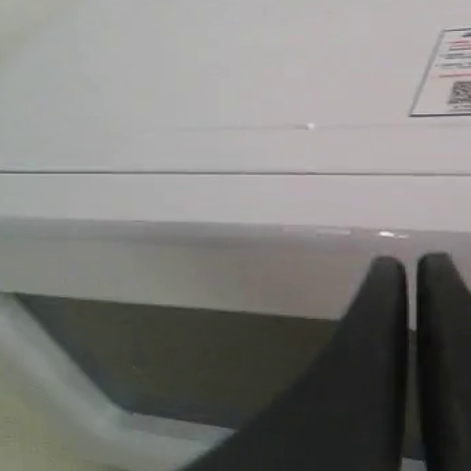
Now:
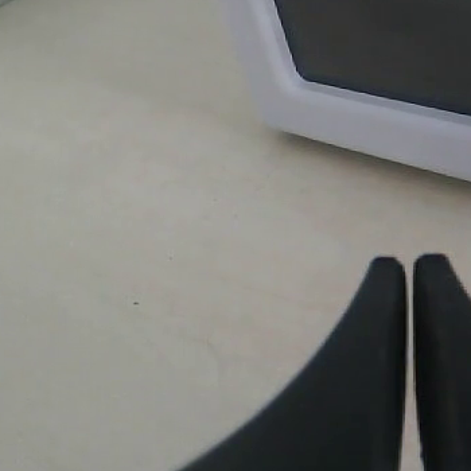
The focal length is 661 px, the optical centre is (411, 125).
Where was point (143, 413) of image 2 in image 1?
out of view
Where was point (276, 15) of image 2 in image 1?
[63, 359]
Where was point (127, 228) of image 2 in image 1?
out of view
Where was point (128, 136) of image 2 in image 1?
out of view
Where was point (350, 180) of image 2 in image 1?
out of view
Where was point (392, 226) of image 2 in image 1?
out of view
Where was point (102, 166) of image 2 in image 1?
out of view
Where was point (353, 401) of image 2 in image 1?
on the gripper
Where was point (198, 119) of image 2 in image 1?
out of view
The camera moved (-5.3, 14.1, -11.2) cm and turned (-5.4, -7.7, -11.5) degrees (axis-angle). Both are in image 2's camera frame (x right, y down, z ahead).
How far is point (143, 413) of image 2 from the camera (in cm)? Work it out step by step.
Same point in image 1: out of view, so can't triangulate
Depth by eye ≈ 41.7 cm
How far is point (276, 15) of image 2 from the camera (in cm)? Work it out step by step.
Same point in image 1: (63, 359)
Lens distortion: small
With the camera's turn undone = (63, 359) rotated by (5.4, 7.7, 11.5) degrees = (146, 221)
Shift in y = 221 − 15 = 206 px
Pixels from centre = 221 − 125 = 96 px
Depth = (focal length × move down − pixels from centre × move ahead) ÷ shift = (661 × 14.1 − 96 × (-11.2)) ÷ 206 = (9320.1 − (-1075.2)) ÷ 206 = 10395.3 ÷ 206 = 50.5 cm
